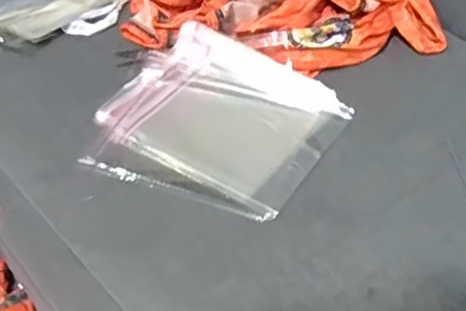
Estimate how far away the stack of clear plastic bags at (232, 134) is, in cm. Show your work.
Opposite edges: (123, 85), (307, 176)
True size ≈ 19.2 cm
Size in the image = √((307 - 123)² + (176 - 85)²) = 205 px
Focal length ≈ 570 px
Distance from the camera = focal length · true size / size in the image = 570 · 19.2 / 205 = 53.4 cm
